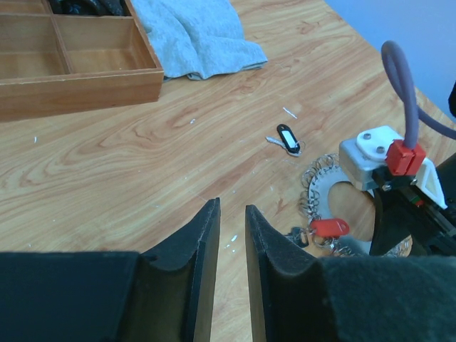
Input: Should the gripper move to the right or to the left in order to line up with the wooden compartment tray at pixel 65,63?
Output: left
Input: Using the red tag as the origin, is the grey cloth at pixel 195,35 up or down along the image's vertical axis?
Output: up
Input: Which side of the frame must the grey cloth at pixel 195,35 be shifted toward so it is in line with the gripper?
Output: right
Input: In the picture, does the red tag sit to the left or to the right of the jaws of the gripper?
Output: right
